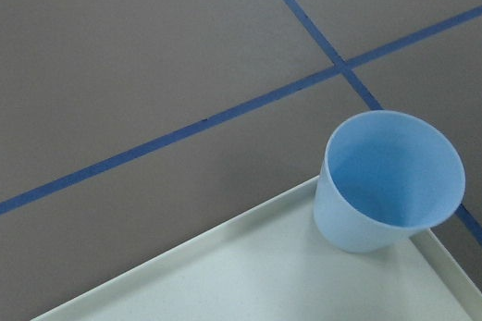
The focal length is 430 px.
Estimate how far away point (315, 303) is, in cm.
28.4
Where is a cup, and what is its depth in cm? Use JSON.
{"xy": [391, 181], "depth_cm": 29.1}
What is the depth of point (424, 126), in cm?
25.1
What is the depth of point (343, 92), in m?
0.360
